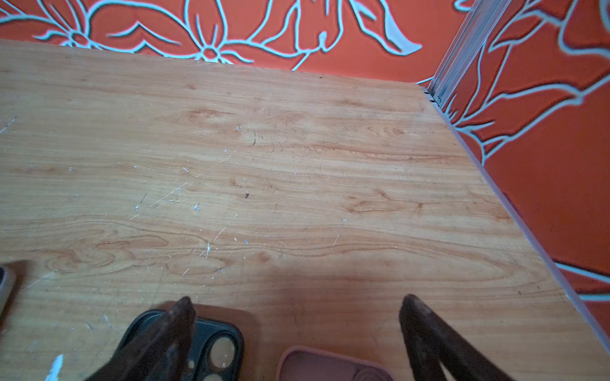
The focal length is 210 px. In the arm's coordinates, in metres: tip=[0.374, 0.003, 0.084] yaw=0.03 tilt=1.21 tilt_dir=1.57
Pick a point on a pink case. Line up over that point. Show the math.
Pink case: at (330, 366)
Where the gripper would land: (291, 338)
Error right in the image ≈ 0.025 m
Error up in the image ≈ -0.014 m
Image right, in the arm's axes = (cos(yaw), sin(yaw)) = (cos(0.03), sin(0.03)) = (1.000, 0.030)
Image up, in the arm's axes = (-sin(yaw), cos(yaw)) = (-0.030, 1.000)
Move = error right × image right + error up × image up = 0.025 × (1.000, 0.030) + (-0.014) × (-0.030, 1.000) = (0.025, -0.013) m
New position = tip + move = (0.374, 0.003) + (0.025, -0.013) = (0.399, -0.010) m
Length of the move = √(0.025² + (-0.013)²) = 0.028 m
Lined up already (within 0.02 m)? 0.028 ≥ 0.02, so no
